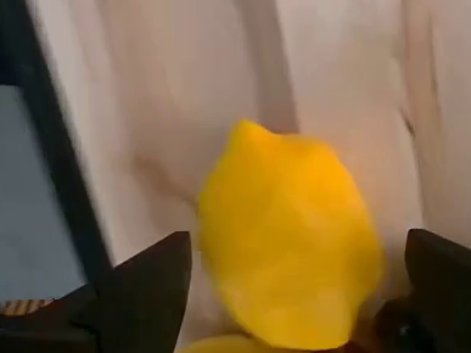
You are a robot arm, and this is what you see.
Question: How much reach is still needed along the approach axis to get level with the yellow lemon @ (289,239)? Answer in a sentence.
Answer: The axial distance from the jaws to the yellow lemon @ (289,239) is 0.5 centimetres.

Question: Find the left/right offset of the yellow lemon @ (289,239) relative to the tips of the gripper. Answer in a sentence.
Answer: The side offset from the fingertips to the yellow lemon @ (289,239) works out to 0.4 centimetres to the left.

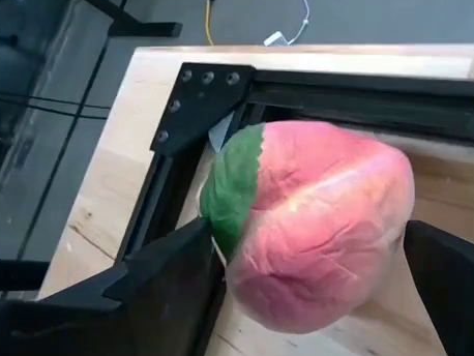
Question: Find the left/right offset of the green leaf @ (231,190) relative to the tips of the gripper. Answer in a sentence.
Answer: The side offset from the fingertips to the green leaf @ (231,190) works out to 2.6 centimetres to the left.

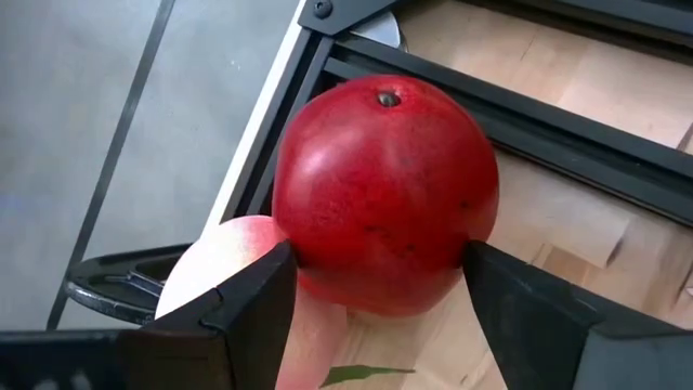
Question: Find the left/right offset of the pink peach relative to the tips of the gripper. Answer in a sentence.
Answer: The side offset from the fingertips to the pink peach works out to 5.3 centimetres to the left.

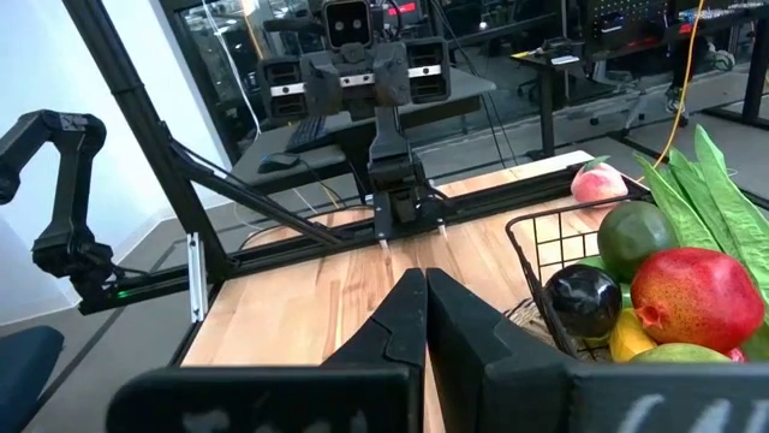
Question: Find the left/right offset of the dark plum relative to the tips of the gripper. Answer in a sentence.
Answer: The side offset from the fingertips to the dark plum works out to 14.6 centimetres to the right.

